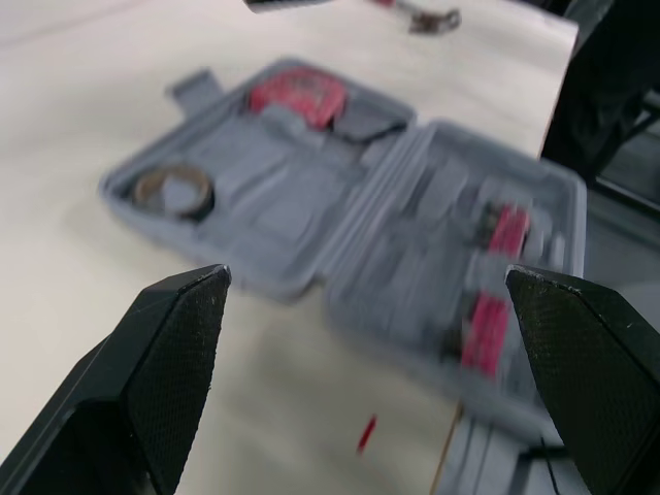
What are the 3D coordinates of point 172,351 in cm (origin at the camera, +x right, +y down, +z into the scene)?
(-2.7, 1.7, 6.9)

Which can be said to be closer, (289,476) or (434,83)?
(289,476)

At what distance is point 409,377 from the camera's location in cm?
19.1

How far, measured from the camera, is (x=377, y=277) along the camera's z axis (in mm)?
216

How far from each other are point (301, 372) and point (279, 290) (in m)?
0.040

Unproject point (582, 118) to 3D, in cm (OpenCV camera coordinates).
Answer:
(59.2, -31.0, 94.4)

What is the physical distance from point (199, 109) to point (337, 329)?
172mm

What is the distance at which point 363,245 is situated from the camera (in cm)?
21.8

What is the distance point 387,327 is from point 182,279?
13.2 centimetres

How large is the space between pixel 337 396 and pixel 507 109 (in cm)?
33.1

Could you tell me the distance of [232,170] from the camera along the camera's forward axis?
245mm

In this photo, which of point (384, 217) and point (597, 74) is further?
point (597, 74)

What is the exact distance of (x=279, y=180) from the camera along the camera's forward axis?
0.816ft

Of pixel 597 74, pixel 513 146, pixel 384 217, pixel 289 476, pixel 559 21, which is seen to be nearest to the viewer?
pixel 289 476

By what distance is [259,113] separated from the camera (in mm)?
286

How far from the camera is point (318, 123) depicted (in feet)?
0.936

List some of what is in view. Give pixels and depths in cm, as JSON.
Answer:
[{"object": "tape roll", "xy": [169, 191], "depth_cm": 22.4}, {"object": "red tape measure", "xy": [300, 90], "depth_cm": 29.7}]

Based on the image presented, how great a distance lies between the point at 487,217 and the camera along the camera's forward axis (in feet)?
0.859
